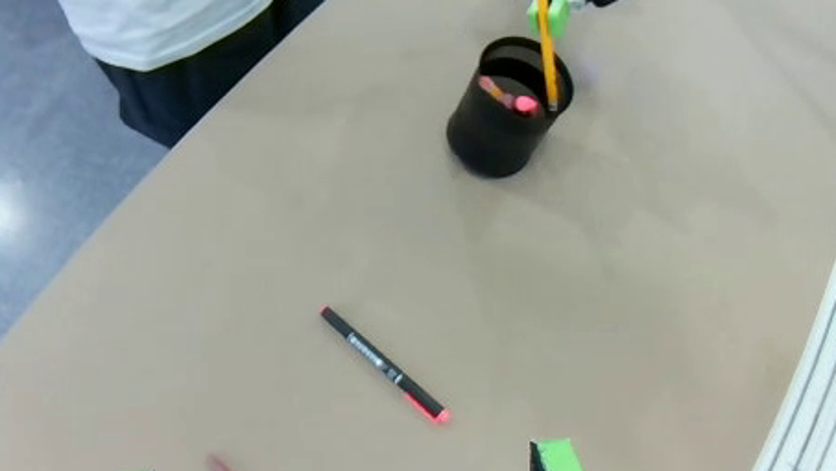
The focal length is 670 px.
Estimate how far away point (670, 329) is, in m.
0.532
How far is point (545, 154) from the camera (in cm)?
60.3
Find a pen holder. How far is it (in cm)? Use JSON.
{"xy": [491, 135], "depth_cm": 54.1}
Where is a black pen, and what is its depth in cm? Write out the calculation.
Position in the image: (373, 355)
Endpoints: (324, 310), (446, 421)
Size in pixels = √((446 - 324)² + (421 - 310)²) = 165 px
Physical size ≈ 13.4 cm
Depth = focal length · physical size / size in pixels = 670 · 13.4 / 165 = 54.4 cm
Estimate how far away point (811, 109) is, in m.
0.610
